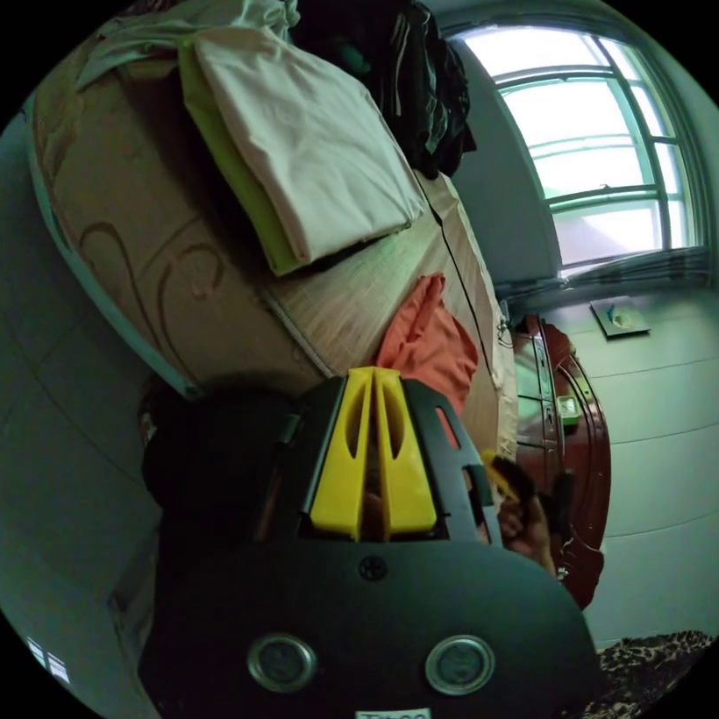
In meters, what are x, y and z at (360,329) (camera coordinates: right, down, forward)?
(0.002, -0.049, 0.395)

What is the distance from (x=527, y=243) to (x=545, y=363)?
1.54 m

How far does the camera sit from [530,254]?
8.070 ft

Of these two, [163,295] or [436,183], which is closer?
[163,295]

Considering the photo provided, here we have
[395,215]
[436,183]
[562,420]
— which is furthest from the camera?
[562,420]

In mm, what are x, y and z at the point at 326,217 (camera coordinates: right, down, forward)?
(-38, -160, 253)

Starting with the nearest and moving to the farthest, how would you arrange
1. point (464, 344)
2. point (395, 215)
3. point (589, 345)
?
1. point (395, 215)
2. point (464, 344)
3. point (589, 345)

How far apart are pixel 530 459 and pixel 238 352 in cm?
180.5

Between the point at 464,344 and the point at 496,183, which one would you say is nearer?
the point at 464,344

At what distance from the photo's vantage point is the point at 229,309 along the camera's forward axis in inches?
10.16

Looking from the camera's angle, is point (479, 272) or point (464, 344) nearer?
point (464, 344)

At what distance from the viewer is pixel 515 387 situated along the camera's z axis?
1.71m

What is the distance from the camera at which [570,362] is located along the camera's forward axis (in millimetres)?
1934

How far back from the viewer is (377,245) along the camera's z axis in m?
0.49

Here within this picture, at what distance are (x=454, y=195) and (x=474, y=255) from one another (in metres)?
0.47

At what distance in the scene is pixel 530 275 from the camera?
2.65 metres

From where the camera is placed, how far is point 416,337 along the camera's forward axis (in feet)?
1.68

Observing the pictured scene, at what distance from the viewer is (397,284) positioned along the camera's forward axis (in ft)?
1.74

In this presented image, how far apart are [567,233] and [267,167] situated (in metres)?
3.64

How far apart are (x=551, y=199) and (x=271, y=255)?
3.43 meters

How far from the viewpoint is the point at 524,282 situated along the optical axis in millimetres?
2748

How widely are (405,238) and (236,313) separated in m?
0.53

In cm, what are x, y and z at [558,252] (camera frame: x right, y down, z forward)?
(241.1, -136.2, 228.1)
